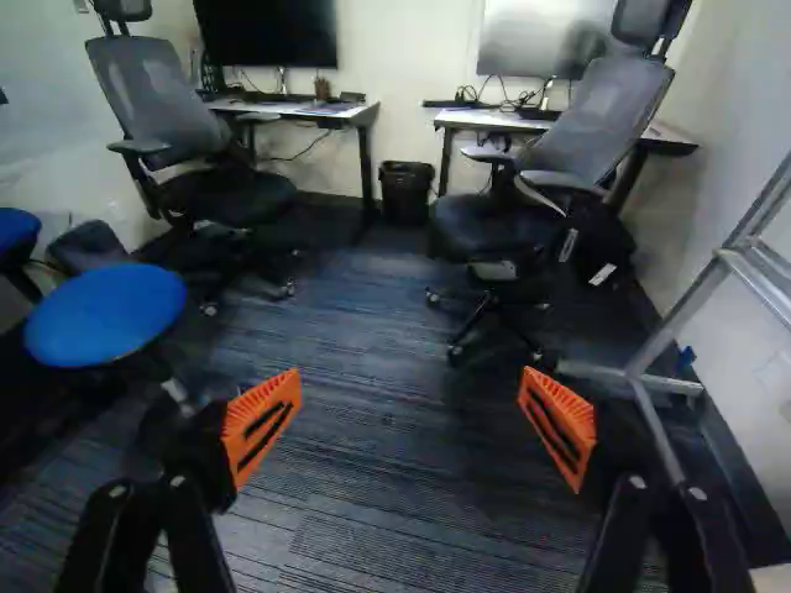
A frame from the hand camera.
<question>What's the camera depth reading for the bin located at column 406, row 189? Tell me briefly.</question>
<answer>Along the camera's viewing axis, the bin located at column 406, row 189 is 6.7 feet out.</answer>
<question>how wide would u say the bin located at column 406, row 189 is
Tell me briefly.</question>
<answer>The physical width of the bin located at column 406, row 189 comes out to 1.1 feet.</answer>
